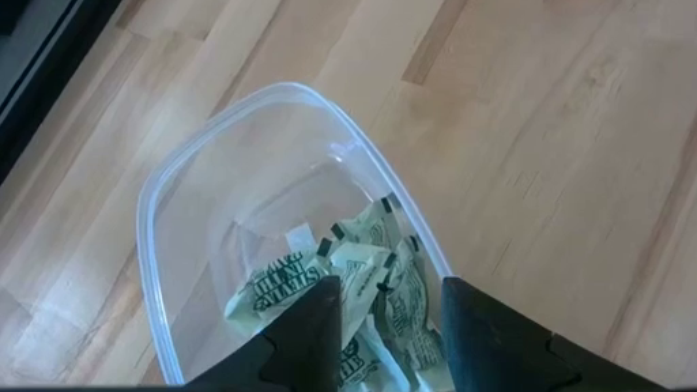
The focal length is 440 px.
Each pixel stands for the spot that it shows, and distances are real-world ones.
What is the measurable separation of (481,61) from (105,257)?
214 millimetres

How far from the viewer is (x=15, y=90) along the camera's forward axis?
28.7 cm

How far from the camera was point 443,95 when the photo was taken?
0.20 m

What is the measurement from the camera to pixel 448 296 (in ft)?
0.32

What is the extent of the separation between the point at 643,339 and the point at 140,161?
0.817ft

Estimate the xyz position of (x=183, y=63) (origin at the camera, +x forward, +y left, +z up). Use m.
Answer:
(0.265, 0.098, 0.078)

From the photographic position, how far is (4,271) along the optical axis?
26.1 centimetres

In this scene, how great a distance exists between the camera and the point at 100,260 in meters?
0.24

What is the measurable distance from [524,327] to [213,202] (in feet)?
0.58

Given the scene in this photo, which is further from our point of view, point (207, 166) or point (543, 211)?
point (207, 166)

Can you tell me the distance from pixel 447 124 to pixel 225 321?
131 millimetres

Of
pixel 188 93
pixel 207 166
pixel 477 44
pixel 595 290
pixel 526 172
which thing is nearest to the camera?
pixel 595 290

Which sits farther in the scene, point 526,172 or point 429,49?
point 429,49

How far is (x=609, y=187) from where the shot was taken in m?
0.16

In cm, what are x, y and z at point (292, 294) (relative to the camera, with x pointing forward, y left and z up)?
(16.9, 2.2, -3.8)

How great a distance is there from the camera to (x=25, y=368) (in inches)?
9.04

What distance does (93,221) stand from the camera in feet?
0.81
